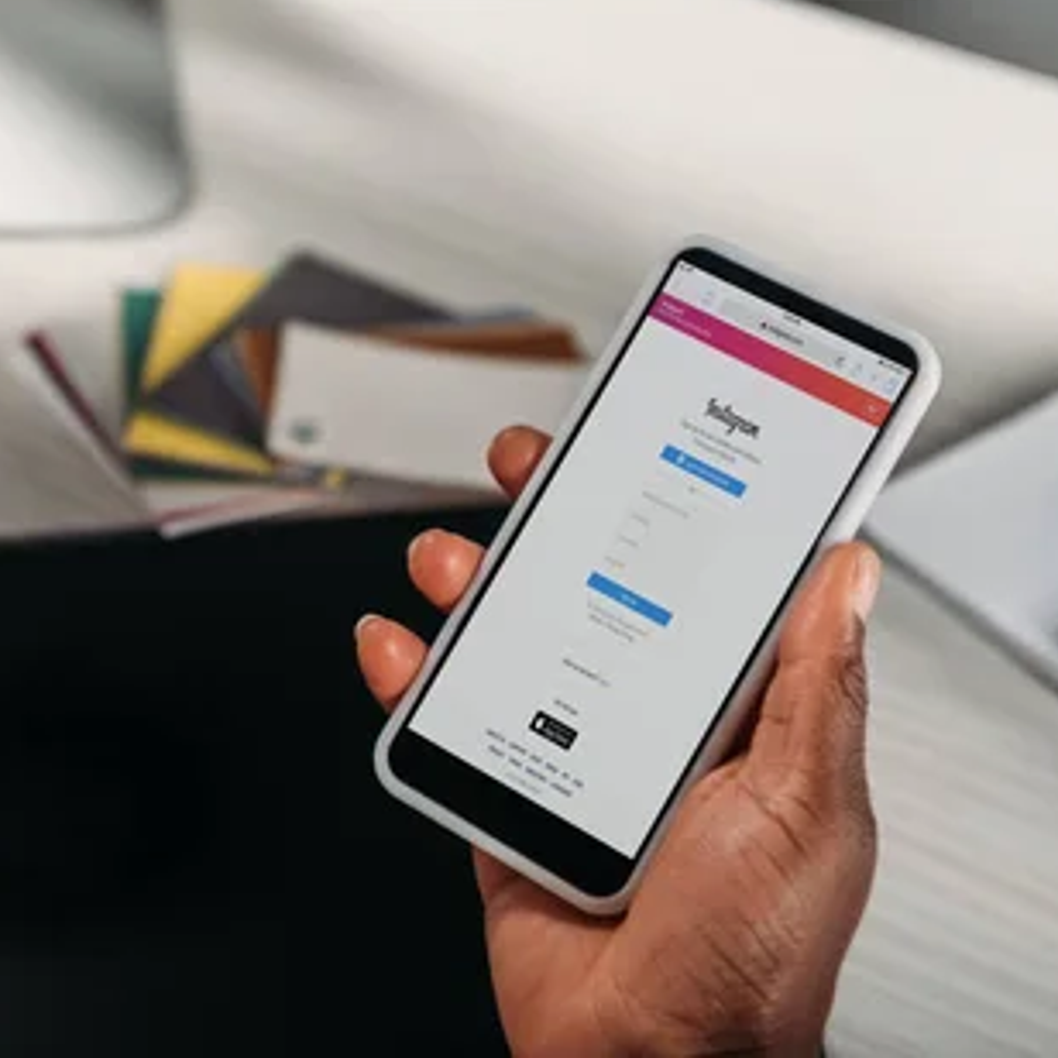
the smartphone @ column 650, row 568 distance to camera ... 79.9 centimetres
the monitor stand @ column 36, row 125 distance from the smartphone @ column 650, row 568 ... 26.0 centimetres
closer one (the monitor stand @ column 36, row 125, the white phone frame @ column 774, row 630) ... the white phone frame
